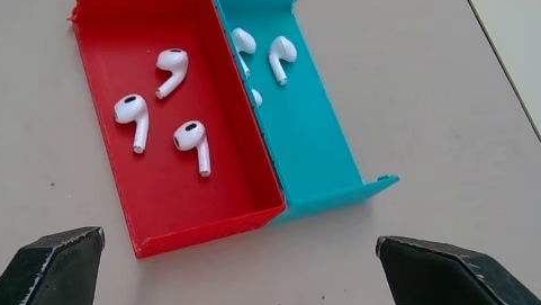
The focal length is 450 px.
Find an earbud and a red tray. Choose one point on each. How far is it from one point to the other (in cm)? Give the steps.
Earbud: pixel (174, 59), depth ≈ 24.9 cm
Red tray: pixel (129, 17), depth ≈ 25.9 cm
Offset across the image ≈ 3.9 cm
Depth offset = 25.9 - 24.9 = 1.0 cm
Straight-line distance = sqrt(offset across the image^2 + depth offset^2) = sqrt(3.9^2 + 1.0^2) = 4.0 cm
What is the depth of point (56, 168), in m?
0.225
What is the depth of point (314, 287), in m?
0.242
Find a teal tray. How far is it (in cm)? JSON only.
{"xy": [319, 175], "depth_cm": 26.1}
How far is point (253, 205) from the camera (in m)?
0.243
